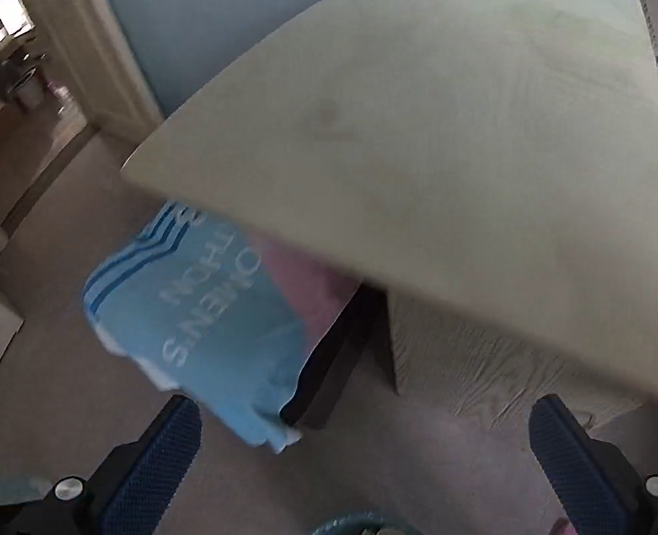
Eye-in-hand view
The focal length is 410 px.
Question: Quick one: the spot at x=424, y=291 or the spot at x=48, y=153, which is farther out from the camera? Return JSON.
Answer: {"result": "spot at x=48, y=153"}

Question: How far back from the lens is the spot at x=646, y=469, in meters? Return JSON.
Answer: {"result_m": 0.679}

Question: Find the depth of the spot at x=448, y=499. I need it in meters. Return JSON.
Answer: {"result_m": 0.768}

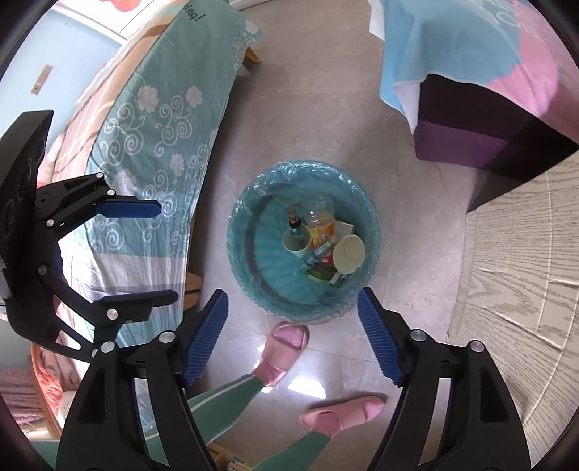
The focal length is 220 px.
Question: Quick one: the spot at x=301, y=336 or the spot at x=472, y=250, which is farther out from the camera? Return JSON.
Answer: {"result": "spot at x=301, y=336"}

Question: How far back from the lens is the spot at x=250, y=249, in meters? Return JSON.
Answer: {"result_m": 0.409}

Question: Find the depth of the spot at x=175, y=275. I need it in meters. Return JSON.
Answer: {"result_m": 0.563}

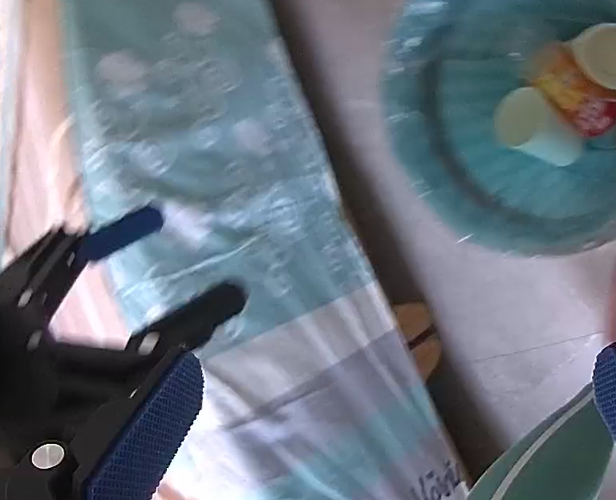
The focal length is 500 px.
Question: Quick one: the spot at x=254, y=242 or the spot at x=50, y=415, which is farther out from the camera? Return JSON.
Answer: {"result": "spot at x=254, y=242"}

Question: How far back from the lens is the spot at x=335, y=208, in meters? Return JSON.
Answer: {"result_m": 0.710}

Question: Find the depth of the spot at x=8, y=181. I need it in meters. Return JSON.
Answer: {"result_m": 1.233}

